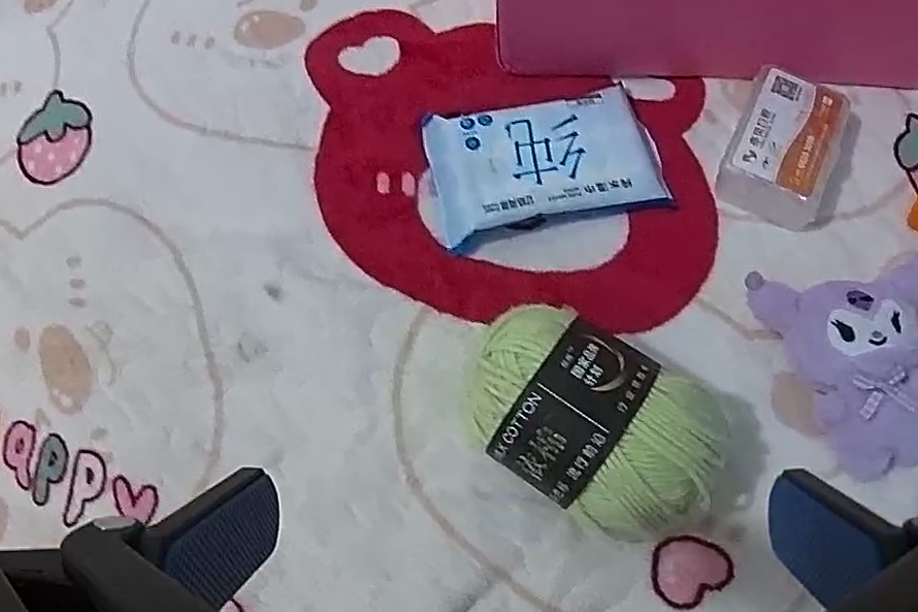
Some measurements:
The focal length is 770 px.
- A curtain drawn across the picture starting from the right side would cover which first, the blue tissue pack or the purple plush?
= the purple plush
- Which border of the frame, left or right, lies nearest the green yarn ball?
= right
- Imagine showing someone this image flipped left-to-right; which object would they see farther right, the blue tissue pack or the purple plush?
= the blue tissue pack
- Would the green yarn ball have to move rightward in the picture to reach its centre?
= no
